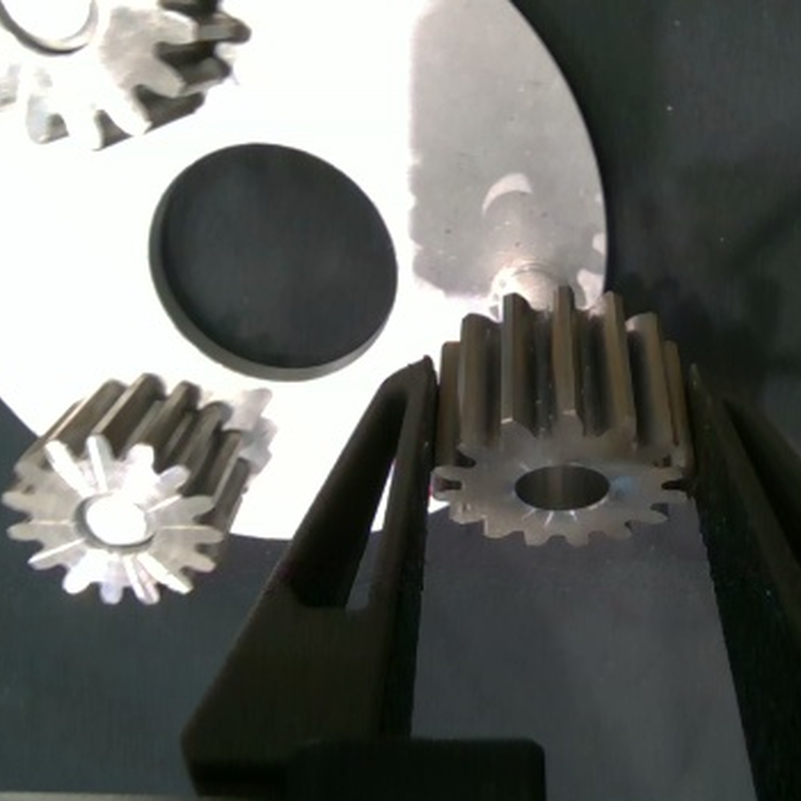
> From the camera's view, does putting your hand on the left side of the larger gear located at (566, 419) and pushing move the larger gear located at (566, 419) toward the smaller gear located at (138, 470)?
(A) no
(B) yes
(A)
> If arms enter from the left and right edges of the photo and the nearer arm always does the grasp, should the right arm take the smaller gear located at (138, 470)?
(A) no
(B) yes
(A)
> If you cut the picture in two and binned the half without the larger gear located at (566, 419), which half, left or right, did you bin?
(A) left
(B) right
(A)
